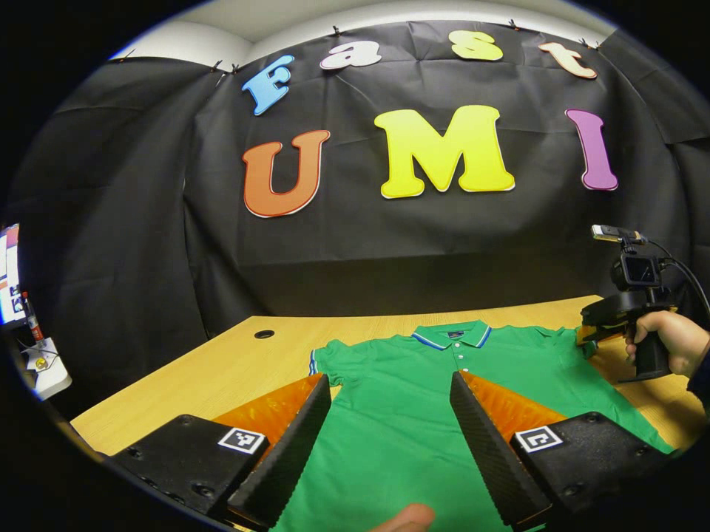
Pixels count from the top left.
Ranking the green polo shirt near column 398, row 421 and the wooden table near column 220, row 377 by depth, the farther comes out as the wooden table.
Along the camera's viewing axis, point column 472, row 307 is 51.6 centimeters out.
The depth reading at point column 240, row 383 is 32.3 centimeters.
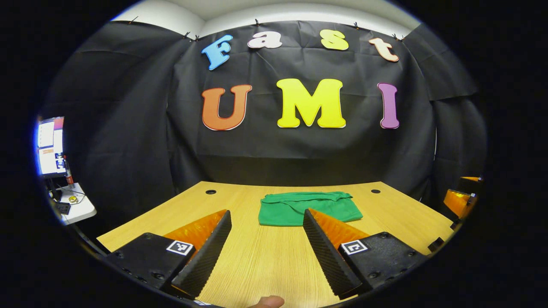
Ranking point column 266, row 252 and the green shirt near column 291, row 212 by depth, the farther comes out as the green shirt near column 291, row 212.
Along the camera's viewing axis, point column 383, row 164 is 58.6 centimeters out.
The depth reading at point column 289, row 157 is 61.9 centimeters.
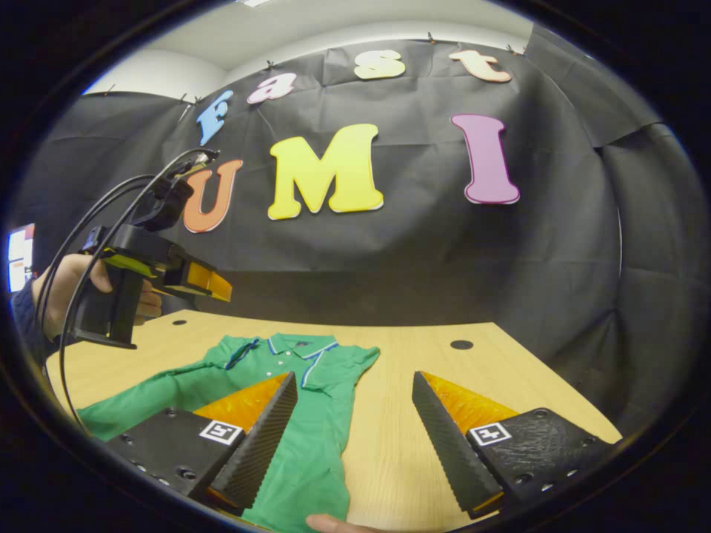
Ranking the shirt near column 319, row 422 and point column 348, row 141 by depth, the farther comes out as point column 348, row 141.
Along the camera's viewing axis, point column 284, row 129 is 67.1 centimeters out.
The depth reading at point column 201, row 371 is 35.7 centimeters.
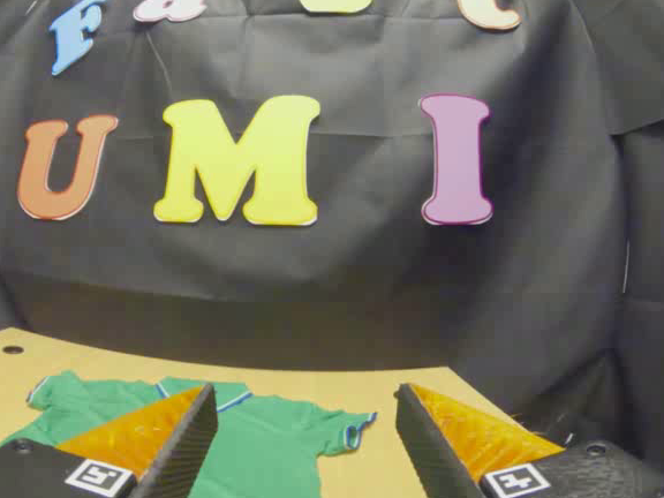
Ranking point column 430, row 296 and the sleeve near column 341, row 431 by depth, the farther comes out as point column 430, row 296.
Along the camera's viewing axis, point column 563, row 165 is 69.8 centimeters out.
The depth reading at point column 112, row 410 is 45.6 centimeters.
